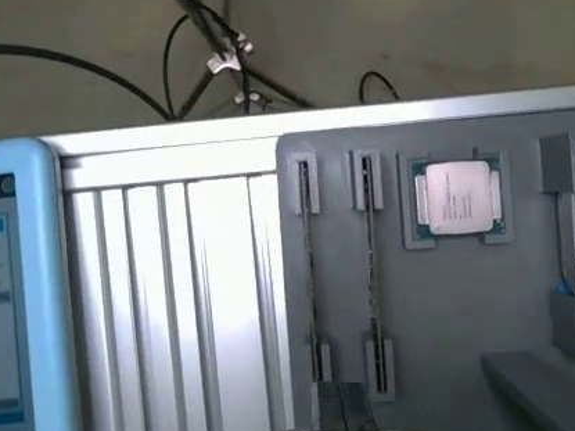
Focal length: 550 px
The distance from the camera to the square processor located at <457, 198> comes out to 31.8 centimetres.
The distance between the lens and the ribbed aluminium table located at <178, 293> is 34.7 centimetres.
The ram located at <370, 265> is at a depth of 33.0 centimetres.
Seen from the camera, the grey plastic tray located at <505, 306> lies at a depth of 33.3 centimetres.
